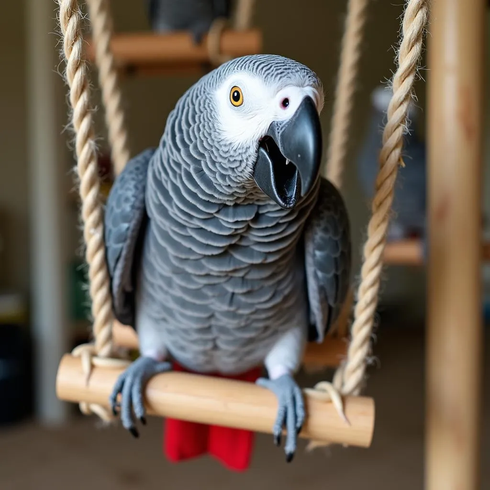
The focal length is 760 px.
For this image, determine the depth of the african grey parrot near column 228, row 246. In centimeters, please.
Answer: About 49.3 centimeters.
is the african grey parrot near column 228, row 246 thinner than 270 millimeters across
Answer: Yes.
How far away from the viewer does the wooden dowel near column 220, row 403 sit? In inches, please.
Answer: About 19.4 inches.
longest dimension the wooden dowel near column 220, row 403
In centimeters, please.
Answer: About 21.1 centimeters.
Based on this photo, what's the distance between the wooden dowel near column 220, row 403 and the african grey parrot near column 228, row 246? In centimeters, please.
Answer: About 10.3 centimeters.
